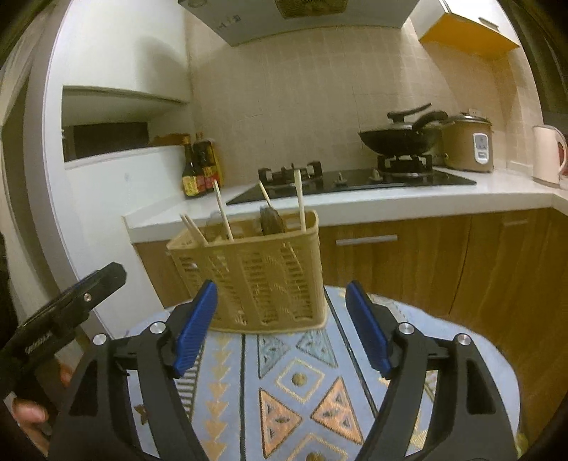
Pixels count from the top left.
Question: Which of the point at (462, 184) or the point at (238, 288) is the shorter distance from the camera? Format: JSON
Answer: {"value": "point at (238, 288)"}

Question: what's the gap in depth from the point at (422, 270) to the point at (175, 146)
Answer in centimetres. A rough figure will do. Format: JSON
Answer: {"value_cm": 37}

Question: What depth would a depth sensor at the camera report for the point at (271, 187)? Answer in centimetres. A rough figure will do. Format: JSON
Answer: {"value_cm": 70}

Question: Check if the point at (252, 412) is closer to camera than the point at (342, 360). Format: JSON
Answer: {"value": true}

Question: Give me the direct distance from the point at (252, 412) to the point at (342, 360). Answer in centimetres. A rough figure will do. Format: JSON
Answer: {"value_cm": 12}

